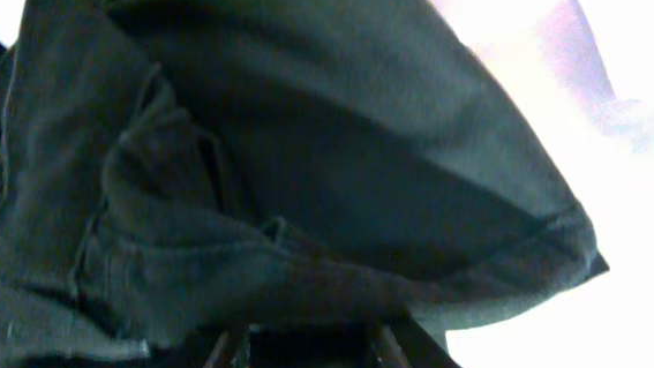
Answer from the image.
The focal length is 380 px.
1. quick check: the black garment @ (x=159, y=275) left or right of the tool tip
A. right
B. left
B. left
